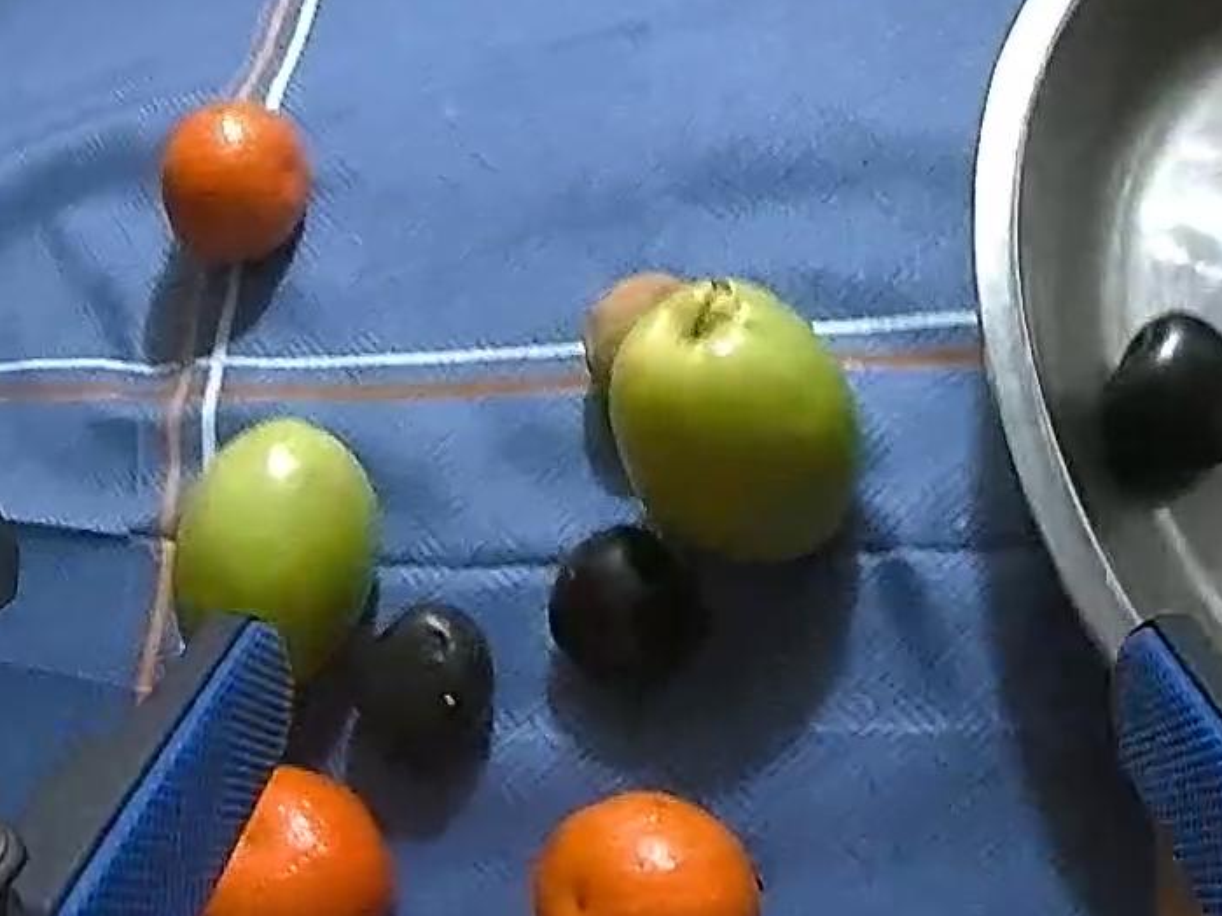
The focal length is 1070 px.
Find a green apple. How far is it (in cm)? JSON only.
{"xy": [735, 415], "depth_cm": 16.1}
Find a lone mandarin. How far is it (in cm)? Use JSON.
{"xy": [233, 177], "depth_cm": 21.7}
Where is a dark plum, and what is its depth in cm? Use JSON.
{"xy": [1179, 399], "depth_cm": 17.1}
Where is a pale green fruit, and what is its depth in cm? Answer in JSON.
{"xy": [273, 539], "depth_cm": 17.5}
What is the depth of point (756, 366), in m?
0.162
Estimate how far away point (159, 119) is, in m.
0.265
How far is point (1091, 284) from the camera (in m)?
0.194
